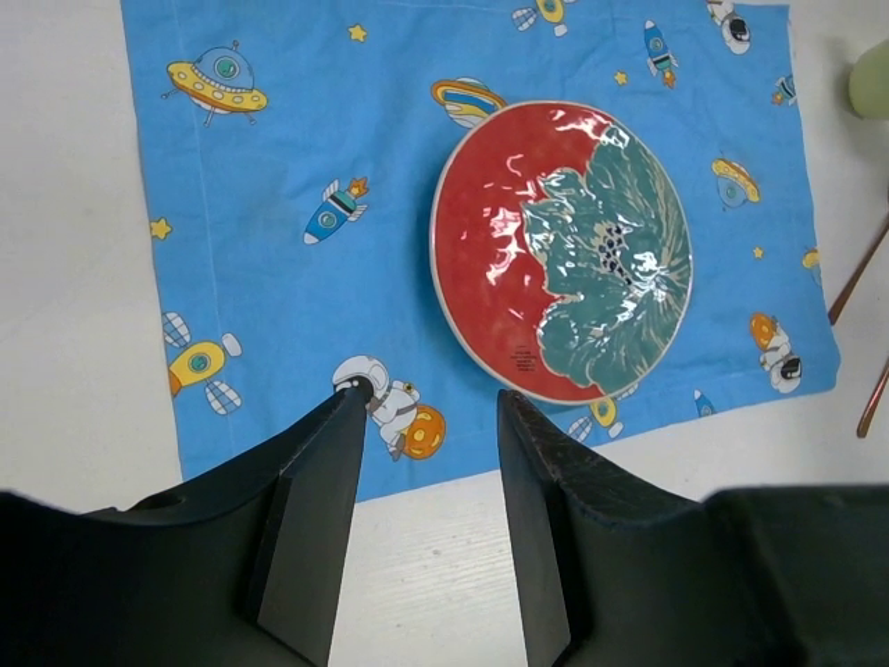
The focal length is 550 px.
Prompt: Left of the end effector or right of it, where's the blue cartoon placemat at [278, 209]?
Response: left

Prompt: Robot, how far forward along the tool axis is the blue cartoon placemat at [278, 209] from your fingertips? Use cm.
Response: 19.3

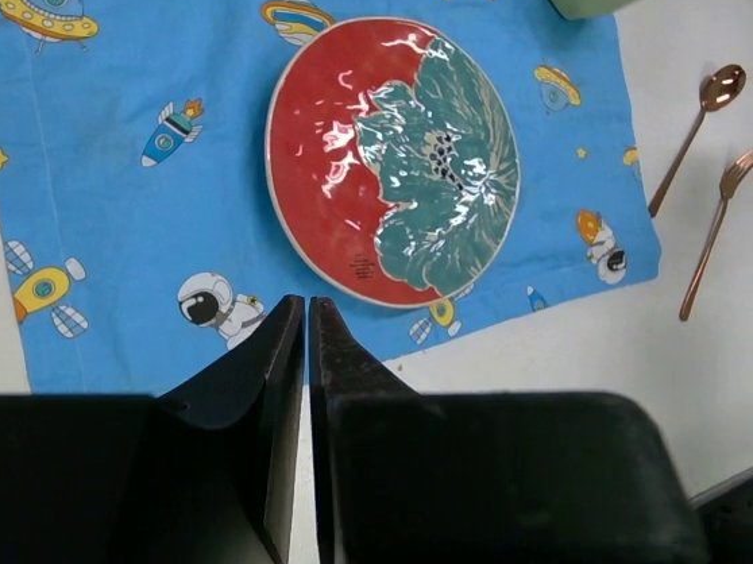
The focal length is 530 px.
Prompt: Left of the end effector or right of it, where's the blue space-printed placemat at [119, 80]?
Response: left

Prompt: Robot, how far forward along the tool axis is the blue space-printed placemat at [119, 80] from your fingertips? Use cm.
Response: 21.2

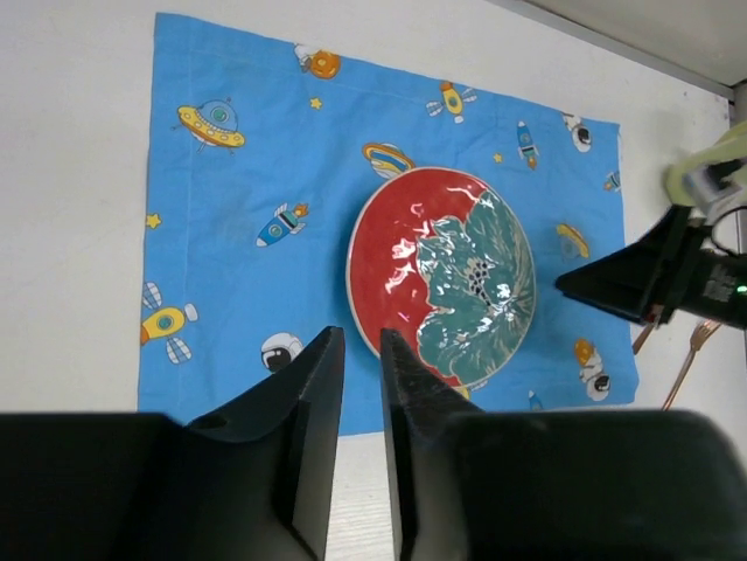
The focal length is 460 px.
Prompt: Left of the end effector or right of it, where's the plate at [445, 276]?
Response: right

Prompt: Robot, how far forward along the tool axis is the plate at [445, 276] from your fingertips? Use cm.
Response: 21.3

